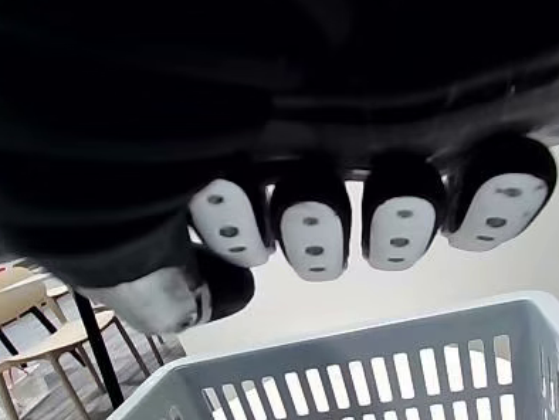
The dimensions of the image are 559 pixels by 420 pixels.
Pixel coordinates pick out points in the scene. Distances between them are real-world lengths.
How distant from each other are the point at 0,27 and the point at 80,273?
1.49 inches

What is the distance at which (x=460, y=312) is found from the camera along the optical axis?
0.246m

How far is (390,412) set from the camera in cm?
26.4

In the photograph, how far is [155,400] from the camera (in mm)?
272

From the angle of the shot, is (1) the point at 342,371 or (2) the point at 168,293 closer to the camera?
(2) the point at 168,293

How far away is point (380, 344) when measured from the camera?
0.851 feet

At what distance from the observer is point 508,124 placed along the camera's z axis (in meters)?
0.067

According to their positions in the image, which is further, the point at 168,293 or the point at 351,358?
the point at 351,358

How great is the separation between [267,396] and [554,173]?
0.264m

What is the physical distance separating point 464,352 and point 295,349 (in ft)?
0.359

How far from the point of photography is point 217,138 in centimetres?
6.6

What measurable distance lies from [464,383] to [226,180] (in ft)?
0.803

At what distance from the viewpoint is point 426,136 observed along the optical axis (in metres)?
0.071

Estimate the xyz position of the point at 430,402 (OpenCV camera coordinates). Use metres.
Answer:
(0.098, 0.124, 0.257)

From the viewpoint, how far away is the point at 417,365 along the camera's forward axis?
25.5 centimetres

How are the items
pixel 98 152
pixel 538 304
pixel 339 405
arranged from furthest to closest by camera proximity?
pixel 339 405 → pixel 538 304 → pixel 98 152

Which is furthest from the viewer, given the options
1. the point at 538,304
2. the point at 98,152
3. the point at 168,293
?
the point at 538,304

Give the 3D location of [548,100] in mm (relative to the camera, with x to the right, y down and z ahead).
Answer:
(40, -16, 64)

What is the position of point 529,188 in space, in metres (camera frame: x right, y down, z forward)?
(0.041, -0.004, 0.068)

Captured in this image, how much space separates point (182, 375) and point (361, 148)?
0.900ft

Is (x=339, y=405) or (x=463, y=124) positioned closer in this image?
(x=463, y=124)

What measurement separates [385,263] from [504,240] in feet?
0.078

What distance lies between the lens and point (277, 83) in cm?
6.5
